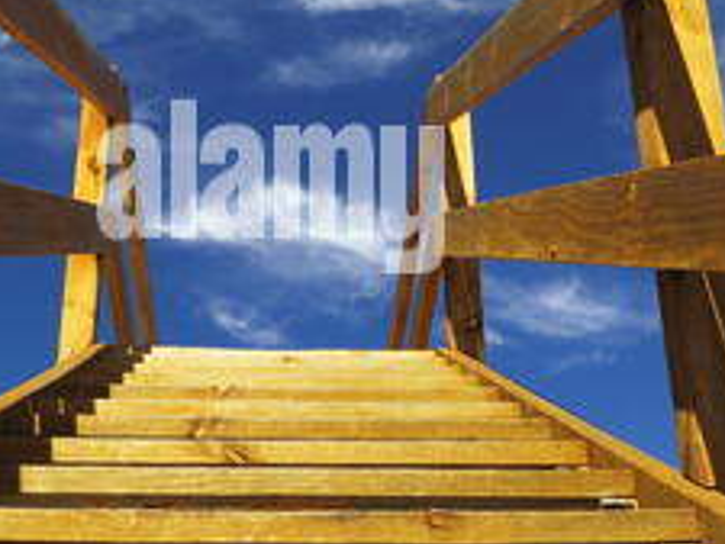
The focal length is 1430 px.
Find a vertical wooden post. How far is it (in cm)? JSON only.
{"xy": [85, 265], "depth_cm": 467.1}
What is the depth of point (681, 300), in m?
2.539
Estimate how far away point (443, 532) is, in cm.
239.1
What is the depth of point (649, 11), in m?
2.645
